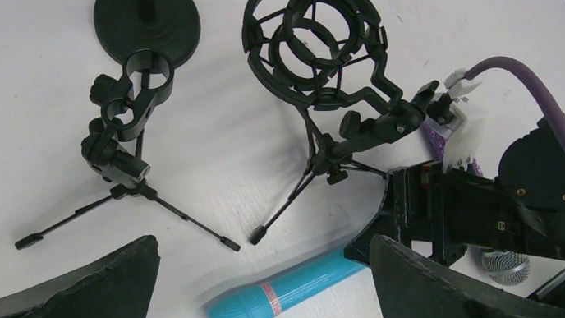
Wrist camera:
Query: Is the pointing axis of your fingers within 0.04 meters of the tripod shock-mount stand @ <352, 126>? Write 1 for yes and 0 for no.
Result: 0
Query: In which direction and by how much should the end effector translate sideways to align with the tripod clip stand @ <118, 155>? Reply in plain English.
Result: For the fingers to line up with the tripod clip stand @ <118, 155>, the hand should shift 0.080 meters to the left.
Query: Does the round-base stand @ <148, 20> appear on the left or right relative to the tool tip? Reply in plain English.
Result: To reach the round-base stand @ <148, 20>, the hand has to go left.
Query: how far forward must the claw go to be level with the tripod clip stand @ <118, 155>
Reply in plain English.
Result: Ignoring sideways offset, the tripod clip stand @ <118, 155> is ahead of the fingertips along the approach axis by 0.059 meters.
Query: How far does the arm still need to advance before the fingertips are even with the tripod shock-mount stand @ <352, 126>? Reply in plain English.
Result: Ignoring sideways offset, the tripod shock-mount stand @ <352, 126> is ahead of the fingertips along the approach axis by 0.132 meters.
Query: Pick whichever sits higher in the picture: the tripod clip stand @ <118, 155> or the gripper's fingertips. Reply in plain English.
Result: The tripod clip stand @ <118, 155> is higher in the picture.
